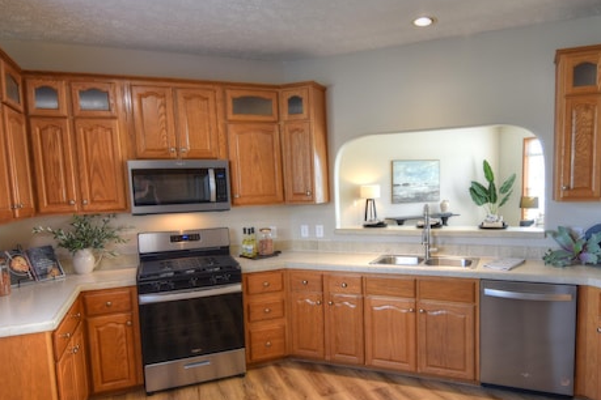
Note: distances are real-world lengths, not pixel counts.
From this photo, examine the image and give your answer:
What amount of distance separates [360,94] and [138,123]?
182 centimetres

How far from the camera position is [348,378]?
3.28 m

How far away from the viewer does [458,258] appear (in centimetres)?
345

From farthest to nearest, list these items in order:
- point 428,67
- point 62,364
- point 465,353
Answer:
point 428,67
point 465,353
point 62,364

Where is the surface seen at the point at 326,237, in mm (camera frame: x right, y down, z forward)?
(251, 351, 4022)

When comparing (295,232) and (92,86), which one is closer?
(92,86)

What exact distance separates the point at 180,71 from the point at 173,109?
0.47m

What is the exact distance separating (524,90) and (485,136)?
16.3 feet

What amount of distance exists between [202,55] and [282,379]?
2.77 meters

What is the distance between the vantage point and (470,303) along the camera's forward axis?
9.61ft

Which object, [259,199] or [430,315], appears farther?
[259,199]

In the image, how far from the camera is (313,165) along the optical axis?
12.3 feet

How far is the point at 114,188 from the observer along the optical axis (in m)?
3.44

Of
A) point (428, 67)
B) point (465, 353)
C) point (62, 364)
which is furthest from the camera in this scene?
point (428, 67)

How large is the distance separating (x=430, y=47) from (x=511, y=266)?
6.09 ft

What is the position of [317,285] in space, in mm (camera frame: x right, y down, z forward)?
(144, 698, 3492)

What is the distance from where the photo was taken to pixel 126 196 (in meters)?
3.46

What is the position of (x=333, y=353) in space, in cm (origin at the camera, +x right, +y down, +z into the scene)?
(27, 125, 346)

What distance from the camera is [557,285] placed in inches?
105

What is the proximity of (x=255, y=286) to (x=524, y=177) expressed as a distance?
19.1ft

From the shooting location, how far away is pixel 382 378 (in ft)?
10.6

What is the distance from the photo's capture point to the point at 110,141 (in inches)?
135

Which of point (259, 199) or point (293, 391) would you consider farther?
point (259, 199)
